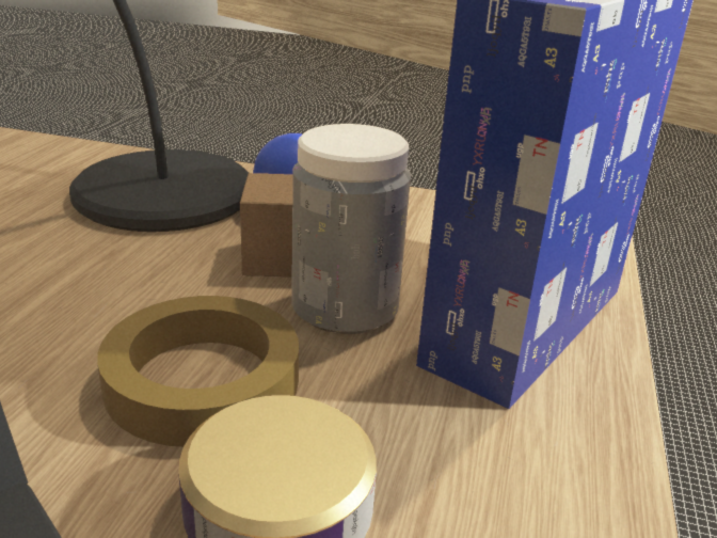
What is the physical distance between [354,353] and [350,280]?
1.79 inches

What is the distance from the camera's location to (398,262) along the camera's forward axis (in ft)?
1.459

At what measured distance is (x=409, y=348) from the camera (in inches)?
17.51

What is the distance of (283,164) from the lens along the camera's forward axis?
56.5 cm

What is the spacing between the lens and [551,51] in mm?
313

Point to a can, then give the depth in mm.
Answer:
(277,472), 298 mm

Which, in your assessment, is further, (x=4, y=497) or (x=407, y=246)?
(x=407, y=246)

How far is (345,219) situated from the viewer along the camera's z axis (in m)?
0.411

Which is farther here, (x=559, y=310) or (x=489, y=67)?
(x=559, y=310)

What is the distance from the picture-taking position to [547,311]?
1.296 feet

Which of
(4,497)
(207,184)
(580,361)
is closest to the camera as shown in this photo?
(4,497)

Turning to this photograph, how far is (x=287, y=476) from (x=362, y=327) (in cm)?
16.2

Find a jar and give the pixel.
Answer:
[349,226]

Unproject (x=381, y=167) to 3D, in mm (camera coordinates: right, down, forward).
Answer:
(13, -57, 403)

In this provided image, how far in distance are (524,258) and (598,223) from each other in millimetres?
86

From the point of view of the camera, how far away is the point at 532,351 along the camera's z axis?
15.65 inches

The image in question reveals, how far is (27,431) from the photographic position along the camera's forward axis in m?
0.361

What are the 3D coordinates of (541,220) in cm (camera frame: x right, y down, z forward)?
(8.7, -2.3, 34.4)

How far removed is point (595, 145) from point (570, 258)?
64mm
